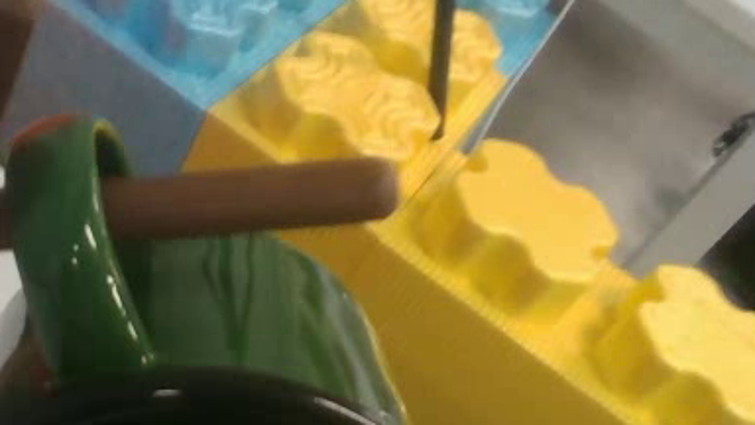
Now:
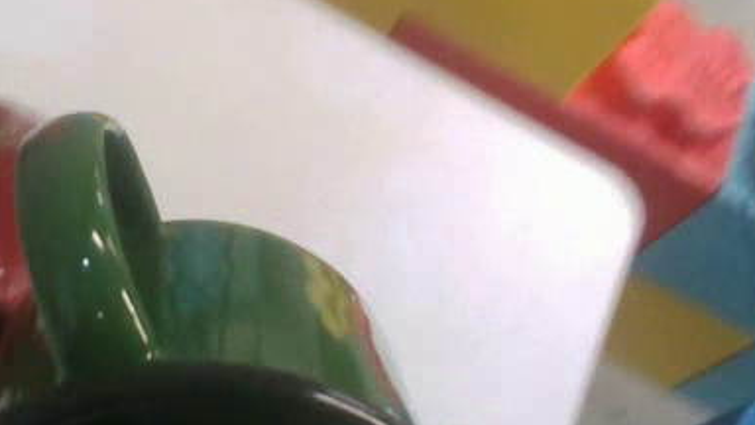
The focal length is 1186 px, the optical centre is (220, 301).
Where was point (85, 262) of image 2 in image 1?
moved
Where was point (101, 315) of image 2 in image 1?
moved
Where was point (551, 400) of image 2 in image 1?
out of view
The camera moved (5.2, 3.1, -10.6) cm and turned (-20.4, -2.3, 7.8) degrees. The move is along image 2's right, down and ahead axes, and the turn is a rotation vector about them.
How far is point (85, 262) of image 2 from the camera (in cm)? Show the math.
Match in image 1: it moved, so can't triangulate
Estimated depth ≈ 14.9 cm
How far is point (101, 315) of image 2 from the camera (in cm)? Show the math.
Match in image 1: it moved, so can't triangulate
Estimated depth ≈ 14.8 cm
